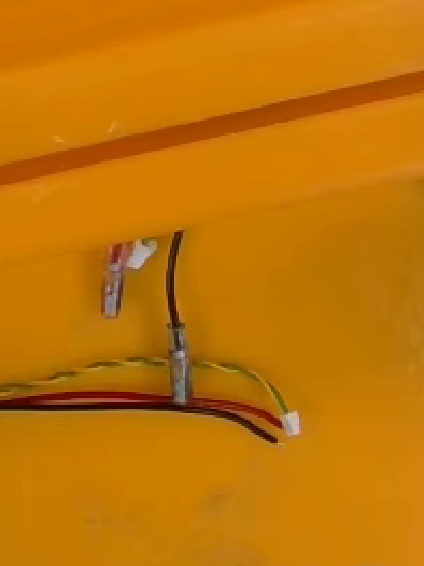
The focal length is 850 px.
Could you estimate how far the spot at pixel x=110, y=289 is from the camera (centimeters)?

21.2 cm.

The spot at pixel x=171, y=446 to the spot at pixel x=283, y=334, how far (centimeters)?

4.6 cm.

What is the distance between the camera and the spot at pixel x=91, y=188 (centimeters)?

13.9 cm.

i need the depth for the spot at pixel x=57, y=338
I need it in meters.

0.223 m.

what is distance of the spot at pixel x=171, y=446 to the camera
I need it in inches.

9.6 in.

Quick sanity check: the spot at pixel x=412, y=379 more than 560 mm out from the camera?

No.

